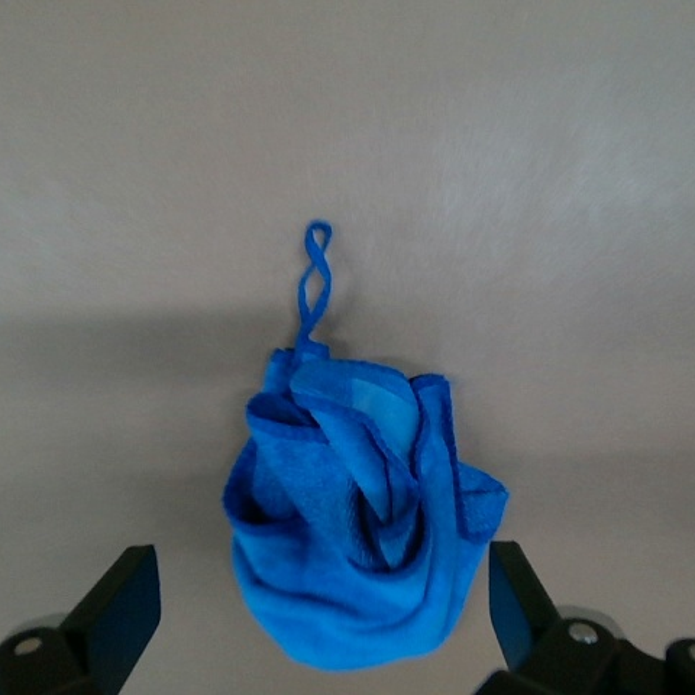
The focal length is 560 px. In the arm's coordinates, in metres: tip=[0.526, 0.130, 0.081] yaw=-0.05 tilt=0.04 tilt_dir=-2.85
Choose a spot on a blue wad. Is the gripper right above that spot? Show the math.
Blue wad: at (358, 513)
Where the gripper would land: (335, 490)
Error right in the image ~ 0.008 m
Error up in the image ~ -0.010 m
Image right, in the arm's axes = (cos(yaw), sin(yaw)) = (cos(-0.05), sin(-0.05)) = (0.999, -0.050)
Image up, in the arm's axes = (-sin(yaw), cos(yaw)) = (0.050, 0.999)
Move = error right * image right + error up * image up = 0.008 * (0.999, -0.050) + (-0.010) * (0.050, 0.999) = (0.007, -0.010) m
New position = tip + move = (0.526, 0.130) + (0.007, -0.010) = (0.533, 0.120) m
Distance to move = sqrt(0.007**2 + (-0.010)**2) = 0.012 m
Lined up (within 0.02 m)? 0.012 < 0.02, so yes
